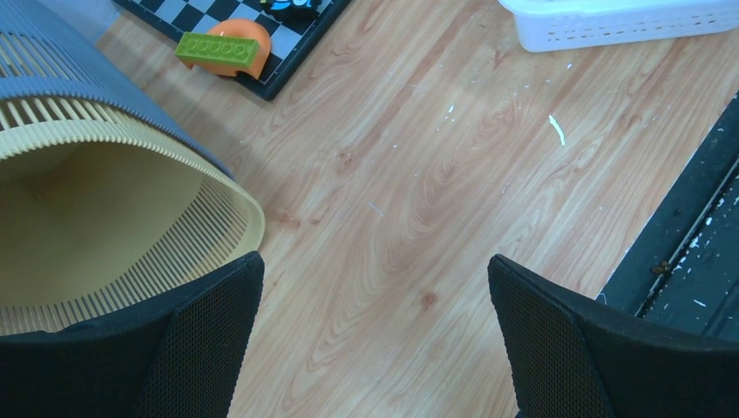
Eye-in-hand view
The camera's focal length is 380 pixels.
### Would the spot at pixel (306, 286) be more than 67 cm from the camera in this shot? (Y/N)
N.

